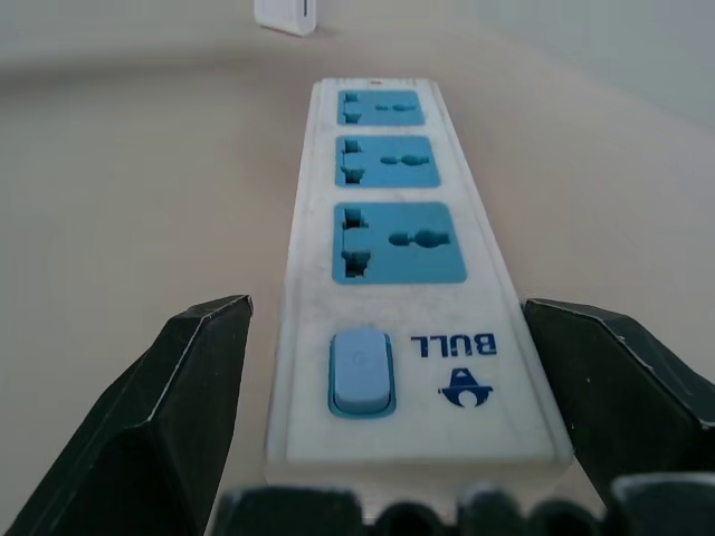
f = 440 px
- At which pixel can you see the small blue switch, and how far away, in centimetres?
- (362, 372), 8.3cm
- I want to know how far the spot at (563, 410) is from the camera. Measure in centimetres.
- 8.1cm
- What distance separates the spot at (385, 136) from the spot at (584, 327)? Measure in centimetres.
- 10.3cm
